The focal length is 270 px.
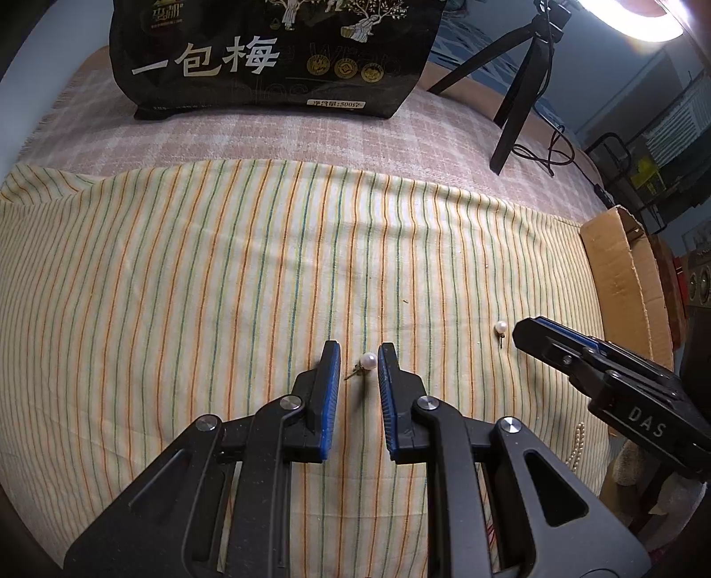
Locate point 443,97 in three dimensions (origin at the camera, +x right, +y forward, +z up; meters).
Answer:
(0.105, 0.263, 0.220)

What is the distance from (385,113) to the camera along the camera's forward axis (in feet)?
0.669

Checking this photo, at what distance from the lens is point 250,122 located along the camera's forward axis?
16.8cm

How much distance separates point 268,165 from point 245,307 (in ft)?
0.293

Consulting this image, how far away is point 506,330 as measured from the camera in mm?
166

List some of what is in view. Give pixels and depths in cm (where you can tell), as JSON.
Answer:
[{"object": "black snack bag", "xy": [276, 53], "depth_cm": 13.5}, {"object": "bead strand", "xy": [577, 449]}, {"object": "tripod", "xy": [520, 98], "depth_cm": 18.5}, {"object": "striped cloth", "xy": [177, 276], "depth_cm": 11.8}]

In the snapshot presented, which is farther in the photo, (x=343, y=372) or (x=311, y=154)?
(x=311, y=154)

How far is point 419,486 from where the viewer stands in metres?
0.116

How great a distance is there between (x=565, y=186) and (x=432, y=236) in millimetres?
291

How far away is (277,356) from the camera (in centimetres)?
12.3

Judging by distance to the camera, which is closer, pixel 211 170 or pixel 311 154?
pixel 211 170

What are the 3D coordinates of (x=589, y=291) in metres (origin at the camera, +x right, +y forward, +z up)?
(0.255, 0.218, -0.012)

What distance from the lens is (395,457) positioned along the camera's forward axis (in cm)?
6.5

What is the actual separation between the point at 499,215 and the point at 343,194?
0.422ft

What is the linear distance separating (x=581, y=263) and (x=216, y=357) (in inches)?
13.51

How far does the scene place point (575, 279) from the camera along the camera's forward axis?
0.699 feet

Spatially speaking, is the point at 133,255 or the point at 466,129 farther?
the point at 466,129

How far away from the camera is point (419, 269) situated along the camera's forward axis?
161 millimetres
